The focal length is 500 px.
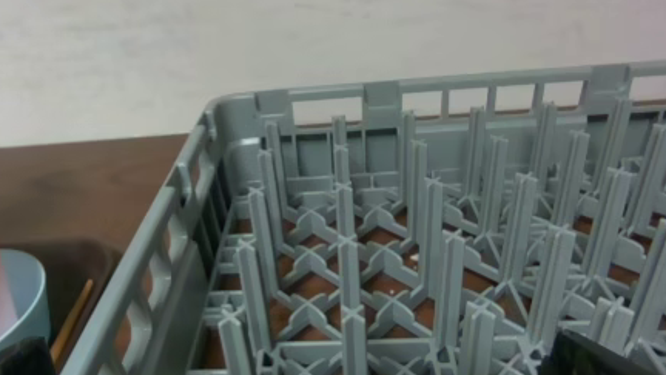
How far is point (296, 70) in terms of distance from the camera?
0.581 metres

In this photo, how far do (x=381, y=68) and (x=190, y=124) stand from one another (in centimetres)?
24.2

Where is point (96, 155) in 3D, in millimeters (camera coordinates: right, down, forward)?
(-286, -39, 582)

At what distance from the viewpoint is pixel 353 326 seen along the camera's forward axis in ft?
0.764

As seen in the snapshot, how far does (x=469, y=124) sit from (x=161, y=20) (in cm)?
35.7

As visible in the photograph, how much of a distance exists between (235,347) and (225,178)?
22.5 centimetres

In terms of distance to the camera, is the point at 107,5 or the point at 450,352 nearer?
the point at 450,352

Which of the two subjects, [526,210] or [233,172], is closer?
[526,210]

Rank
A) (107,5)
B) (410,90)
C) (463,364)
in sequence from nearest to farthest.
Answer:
(463,364) → (410,90) → (107,5)

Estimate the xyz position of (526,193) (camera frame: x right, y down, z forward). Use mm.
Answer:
(117, 4, 315)

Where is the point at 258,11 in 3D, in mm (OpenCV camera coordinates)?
(-83, -194, 548)

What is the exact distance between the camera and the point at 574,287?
0.329 metres

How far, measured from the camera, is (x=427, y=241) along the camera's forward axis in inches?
12.94

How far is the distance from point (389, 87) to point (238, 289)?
21.0 centimetres

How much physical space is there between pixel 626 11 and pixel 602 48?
0.041m

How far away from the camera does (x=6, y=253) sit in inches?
13.13

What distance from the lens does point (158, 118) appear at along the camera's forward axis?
0.609 m

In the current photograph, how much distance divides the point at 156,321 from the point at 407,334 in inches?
5.78

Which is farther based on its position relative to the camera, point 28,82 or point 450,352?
point 28,82

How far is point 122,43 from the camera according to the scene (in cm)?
56.4

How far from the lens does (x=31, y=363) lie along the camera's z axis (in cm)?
8.3

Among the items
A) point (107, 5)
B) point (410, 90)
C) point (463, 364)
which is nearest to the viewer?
point (463, 364)

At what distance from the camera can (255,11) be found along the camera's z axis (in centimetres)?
54.8
